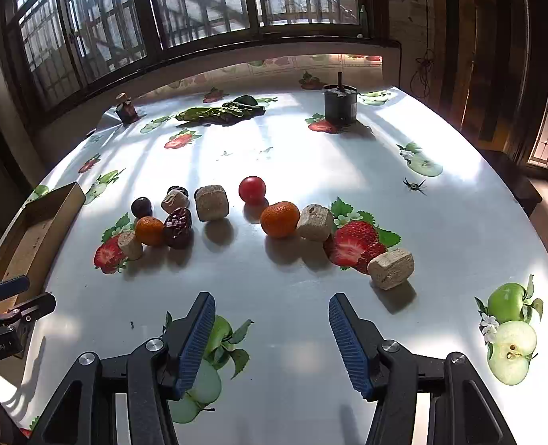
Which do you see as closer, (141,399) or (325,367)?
(141,399)

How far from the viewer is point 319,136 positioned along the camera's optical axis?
361 millimetres

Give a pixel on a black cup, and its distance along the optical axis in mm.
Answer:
(339,104), 363 mm

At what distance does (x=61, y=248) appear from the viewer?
0.259 m

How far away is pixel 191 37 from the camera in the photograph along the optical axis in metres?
1.080

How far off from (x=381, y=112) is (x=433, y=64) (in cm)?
110.4

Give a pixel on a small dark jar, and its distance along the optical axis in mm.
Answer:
[126,108], 590 mm

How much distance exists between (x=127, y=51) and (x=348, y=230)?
5.655 ft

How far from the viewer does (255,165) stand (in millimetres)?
317

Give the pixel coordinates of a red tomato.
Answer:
(251,189)

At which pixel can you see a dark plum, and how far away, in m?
(141, 207), 0.264 m

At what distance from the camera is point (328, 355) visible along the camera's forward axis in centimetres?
14.7

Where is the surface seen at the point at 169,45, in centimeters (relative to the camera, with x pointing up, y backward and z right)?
(108.7, -110.1, -62.9)

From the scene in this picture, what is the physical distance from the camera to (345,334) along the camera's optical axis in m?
0.089

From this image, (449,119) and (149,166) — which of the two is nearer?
(149,166)

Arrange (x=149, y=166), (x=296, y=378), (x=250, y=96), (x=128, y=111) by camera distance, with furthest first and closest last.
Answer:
(x=128, y=111), (x=250, y=96), (x=149, y=166), (x=296, y=378)

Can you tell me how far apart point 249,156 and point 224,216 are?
0.128 m

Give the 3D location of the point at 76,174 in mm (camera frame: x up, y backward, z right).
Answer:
(120, -433, -467)

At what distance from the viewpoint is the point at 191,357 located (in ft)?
0.242

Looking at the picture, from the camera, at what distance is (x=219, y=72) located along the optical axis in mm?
596

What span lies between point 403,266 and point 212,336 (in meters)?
0.154
